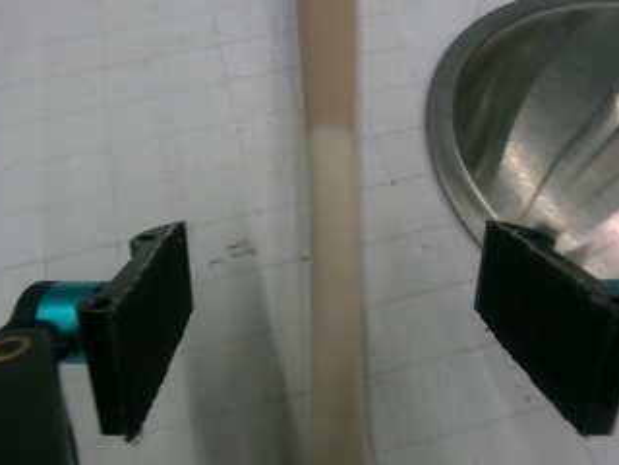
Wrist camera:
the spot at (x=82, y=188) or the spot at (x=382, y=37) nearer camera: The spot at (x=82, y=188).
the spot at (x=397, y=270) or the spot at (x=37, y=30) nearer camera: The spot at (x=397, y=270).
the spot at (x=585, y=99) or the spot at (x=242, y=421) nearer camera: The spot at (x=242, y=421).
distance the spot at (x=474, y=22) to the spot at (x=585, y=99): 5 cm.
